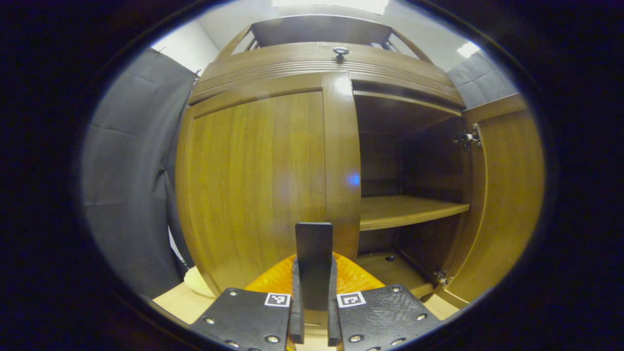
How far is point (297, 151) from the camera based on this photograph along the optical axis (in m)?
0.148

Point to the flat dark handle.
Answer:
[314,243]

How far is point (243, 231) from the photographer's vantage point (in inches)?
5.61

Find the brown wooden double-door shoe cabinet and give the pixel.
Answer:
(273, 63)

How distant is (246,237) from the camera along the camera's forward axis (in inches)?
5.59
